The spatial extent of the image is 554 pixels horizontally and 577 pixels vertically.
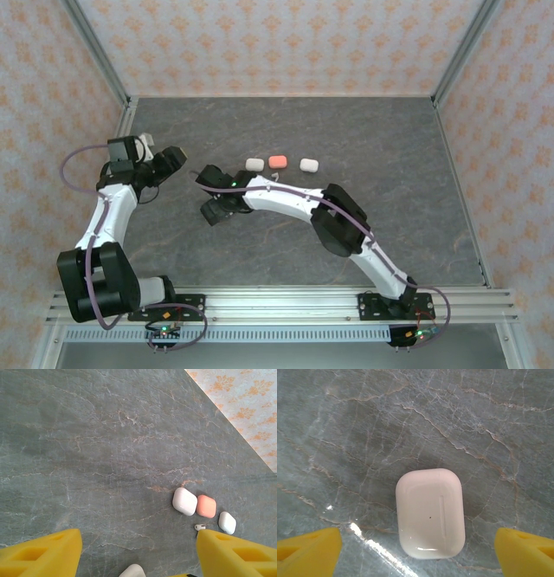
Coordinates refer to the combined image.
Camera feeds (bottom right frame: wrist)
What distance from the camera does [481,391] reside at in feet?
0.409

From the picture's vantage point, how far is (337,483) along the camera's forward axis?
0.130 meters

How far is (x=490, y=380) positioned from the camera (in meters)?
0.124

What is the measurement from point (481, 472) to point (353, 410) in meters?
0.107

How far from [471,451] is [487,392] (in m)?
0.046

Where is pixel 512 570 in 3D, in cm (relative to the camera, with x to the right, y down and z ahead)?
(4.5, 4.7, 7.9)

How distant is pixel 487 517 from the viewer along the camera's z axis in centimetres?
12.5

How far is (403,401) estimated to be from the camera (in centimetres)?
12.7

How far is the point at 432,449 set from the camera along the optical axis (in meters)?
0.127

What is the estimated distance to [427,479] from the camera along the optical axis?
108 millimetres

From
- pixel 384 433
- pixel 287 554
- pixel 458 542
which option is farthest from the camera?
pixel 384 433

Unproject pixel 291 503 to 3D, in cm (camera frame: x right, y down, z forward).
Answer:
(-9.8, 2.5, 13.2)

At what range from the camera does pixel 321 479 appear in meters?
0.130

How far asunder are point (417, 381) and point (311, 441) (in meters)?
0.094

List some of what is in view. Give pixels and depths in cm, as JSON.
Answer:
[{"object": "lone white case", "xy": [430, 512], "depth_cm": 10.7}]

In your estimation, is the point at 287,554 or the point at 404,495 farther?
the point at 404,495

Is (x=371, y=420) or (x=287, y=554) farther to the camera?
(x=371, y=420)

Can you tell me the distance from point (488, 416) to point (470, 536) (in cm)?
9.0
